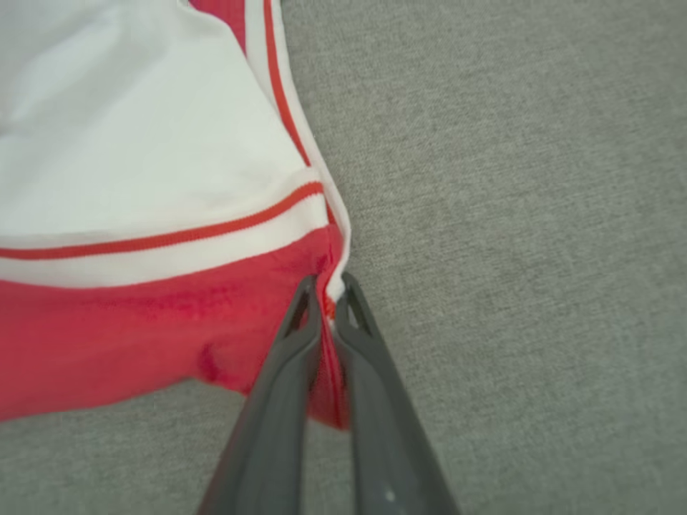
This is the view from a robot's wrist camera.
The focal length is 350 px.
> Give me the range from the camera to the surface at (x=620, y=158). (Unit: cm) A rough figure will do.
13 cm
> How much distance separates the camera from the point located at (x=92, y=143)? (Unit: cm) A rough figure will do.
12 cm
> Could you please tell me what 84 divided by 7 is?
12
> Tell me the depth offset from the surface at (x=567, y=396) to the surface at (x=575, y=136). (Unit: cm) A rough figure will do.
2 cm
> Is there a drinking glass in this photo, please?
No, there is no drinking glass in view.
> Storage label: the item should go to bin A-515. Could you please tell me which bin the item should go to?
The item should go to bin A-515.
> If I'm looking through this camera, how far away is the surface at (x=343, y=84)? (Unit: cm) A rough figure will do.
13 cm
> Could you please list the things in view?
Fabric item, gripper fingers, grey surface
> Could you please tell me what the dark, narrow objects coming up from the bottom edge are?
They appear to be the fingers of a gripper.
